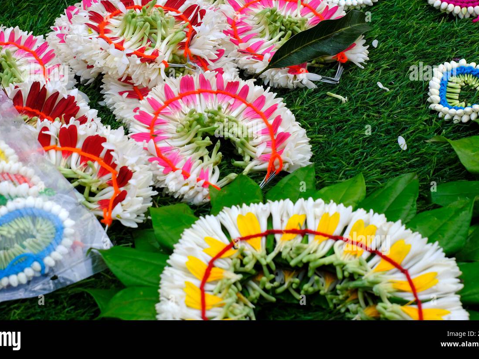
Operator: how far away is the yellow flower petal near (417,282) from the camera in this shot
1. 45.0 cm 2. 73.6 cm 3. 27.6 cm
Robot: 1. 45.0 cm
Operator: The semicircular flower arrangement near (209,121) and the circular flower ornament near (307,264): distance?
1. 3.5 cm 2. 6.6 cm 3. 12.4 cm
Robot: 3. 12.4 cm
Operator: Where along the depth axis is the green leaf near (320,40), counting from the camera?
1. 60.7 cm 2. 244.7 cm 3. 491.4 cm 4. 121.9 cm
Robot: 1. 60.7 cm
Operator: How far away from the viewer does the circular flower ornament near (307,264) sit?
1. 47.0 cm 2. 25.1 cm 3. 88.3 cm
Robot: 1. 47.0 cm
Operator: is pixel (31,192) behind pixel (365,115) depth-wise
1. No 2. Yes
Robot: 1. No
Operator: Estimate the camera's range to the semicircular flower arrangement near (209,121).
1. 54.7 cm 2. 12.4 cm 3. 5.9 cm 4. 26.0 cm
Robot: 1. 54.7 cm
